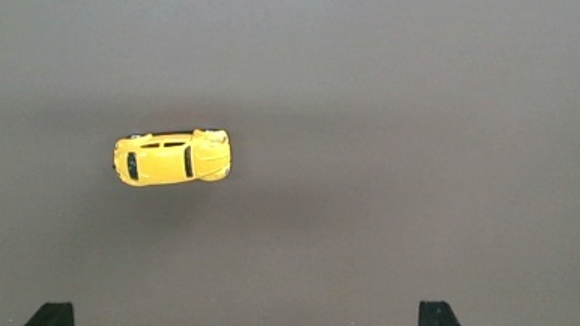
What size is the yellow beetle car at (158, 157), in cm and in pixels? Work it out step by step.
True span ≈ 10.4 cm
Edges: (114, 161), (229, 153)
Span in the image = √((229 - 114)² + (161 - 153)²) = 115 px
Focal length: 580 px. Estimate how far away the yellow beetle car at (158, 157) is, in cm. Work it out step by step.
Depth = focal length · true span / span in the image = 580 · 10.4 / 115 = 52.5 cm
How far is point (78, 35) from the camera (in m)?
0.531
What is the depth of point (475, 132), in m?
0.585
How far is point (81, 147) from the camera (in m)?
0.547
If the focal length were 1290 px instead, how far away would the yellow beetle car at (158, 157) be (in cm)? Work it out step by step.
Depth = focal length · true span / span in the image = 1290 · 10.4 / 115 = 116.7 cm
